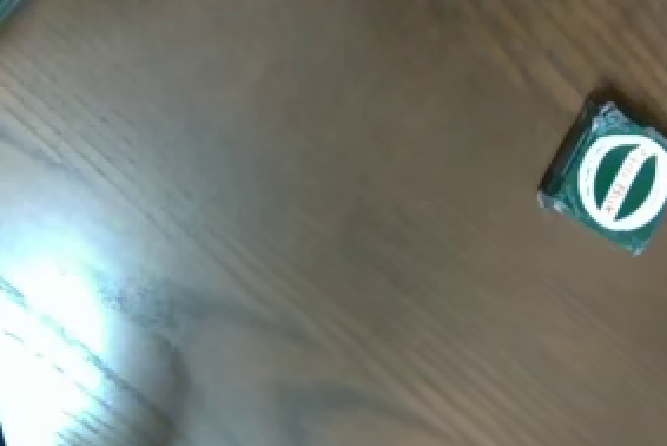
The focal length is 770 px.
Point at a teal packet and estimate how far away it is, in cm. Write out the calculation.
Pixel: (616, 173)
Edge pixels: (588, 224), (644, 128)
Apparent size = sqrt((644 - 588)^2 + (224 - 128)^2) = 111 px
Physical size ≈ 5.9 cm
Distance from the camera = focal length * physical size / apparent size = 770 * 5.9 / 111 = 40.9 cm
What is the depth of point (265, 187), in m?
0.41
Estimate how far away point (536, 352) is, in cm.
44.6
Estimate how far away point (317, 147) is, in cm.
40.9
